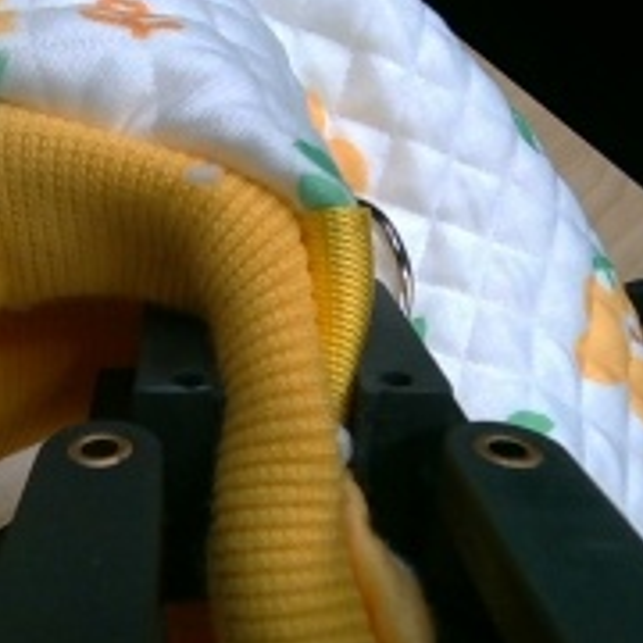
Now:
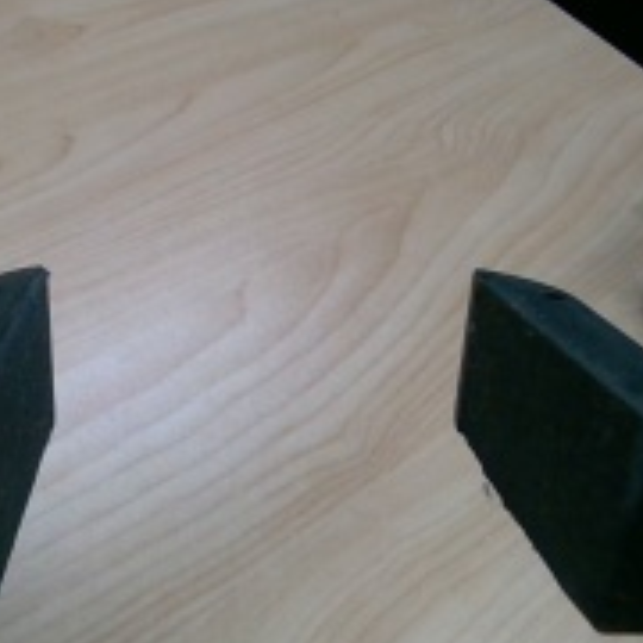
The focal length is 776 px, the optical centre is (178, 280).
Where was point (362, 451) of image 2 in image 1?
hidden
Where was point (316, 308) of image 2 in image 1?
hidden
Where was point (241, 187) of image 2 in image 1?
hidden
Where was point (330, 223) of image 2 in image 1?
hidden
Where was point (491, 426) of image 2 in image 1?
on the gripper
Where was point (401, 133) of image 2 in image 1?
hidden
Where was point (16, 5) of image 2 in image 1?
out of view
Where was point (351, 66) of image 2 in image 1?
hidden
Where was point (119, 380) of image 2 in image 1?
hidden
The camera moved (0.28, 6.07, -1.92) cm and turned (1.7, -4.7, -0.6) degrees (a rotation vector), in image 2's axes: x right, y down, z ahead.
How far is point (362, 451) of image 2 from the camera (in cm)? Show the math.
Match in image 1: hidden, so can't triangulate
Estimated depth: about 25.8 cm
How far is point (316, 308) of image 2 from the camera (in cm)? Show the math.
Match in image 1: hidden, so can't triangulate
Estimated depth: about 29.0 cm
